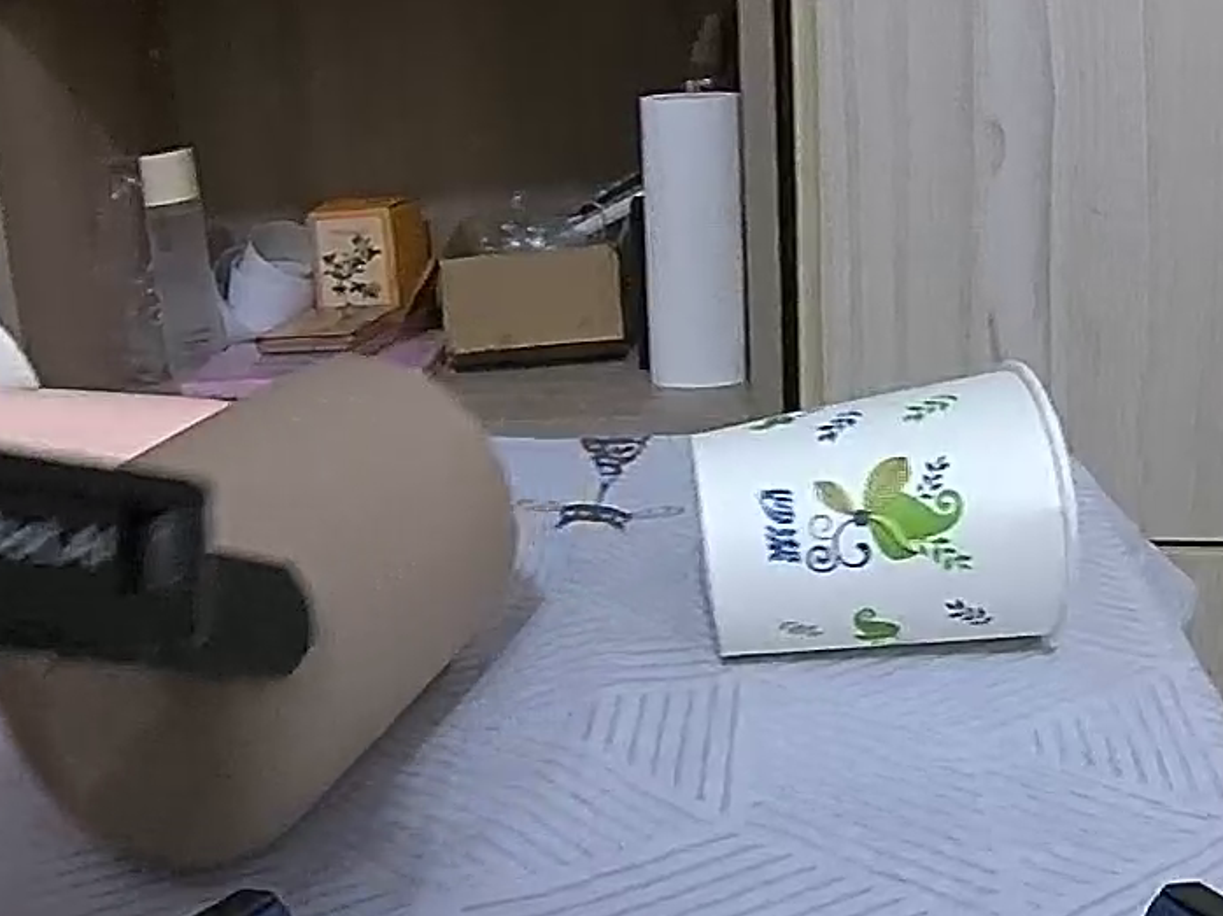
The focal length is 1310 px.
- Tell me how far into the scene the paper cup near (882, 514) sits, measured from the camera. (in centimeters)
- Roughly 29.1 centimeters.
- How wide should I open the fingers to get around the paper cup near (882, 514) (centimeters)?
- Roughly 6.0 centimeters.
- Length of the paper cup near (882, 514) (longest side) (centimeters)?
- Roughly 8.5 centimeters.
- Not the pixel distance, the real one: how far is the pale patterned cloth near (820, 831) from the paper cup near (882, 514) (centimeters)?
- Roughly 7.5 centimeters.
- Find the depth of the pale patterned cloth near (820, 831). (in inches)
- Roughly 10.2 inches.
